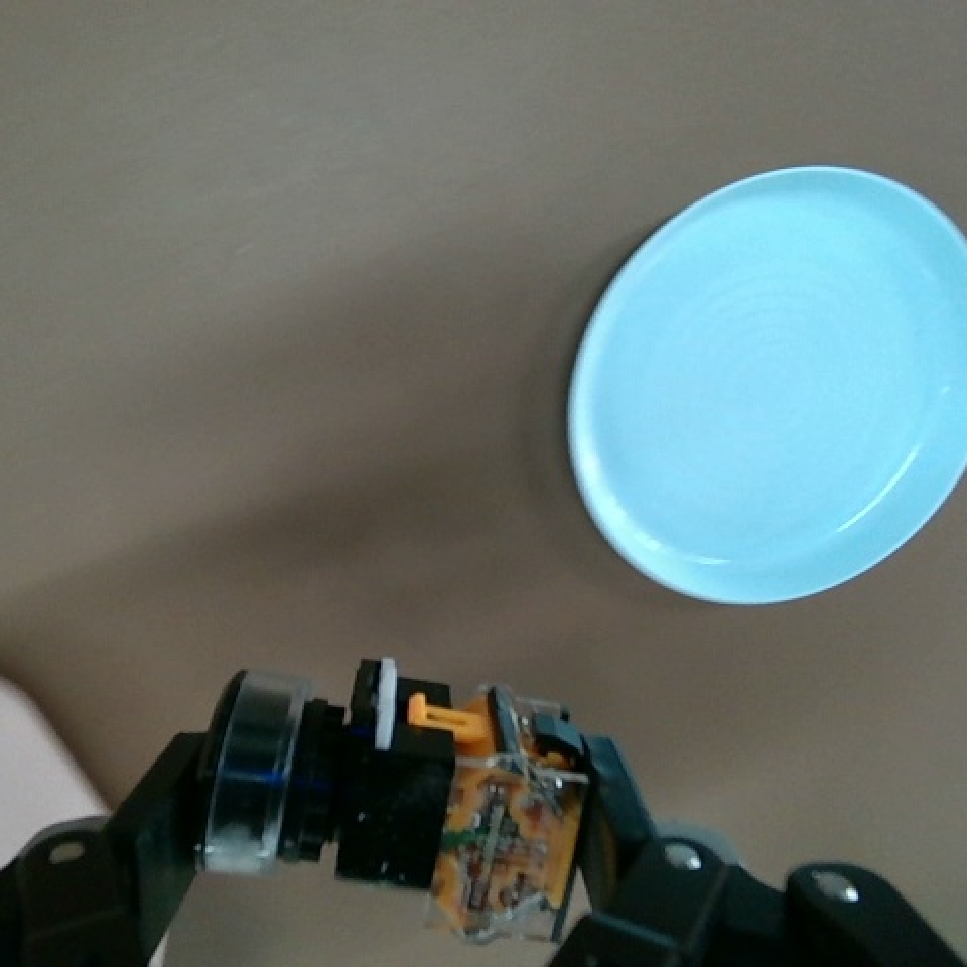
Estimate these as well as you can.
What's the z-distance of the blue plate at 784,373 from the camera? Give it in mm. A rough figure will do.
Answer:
The picture puts the blue plate at 784,373 at a depth of 340 mm.
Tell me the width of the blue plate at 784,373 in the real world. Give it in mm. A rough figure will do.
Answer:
For the blue plate at 784,373, the width is 190 mm.
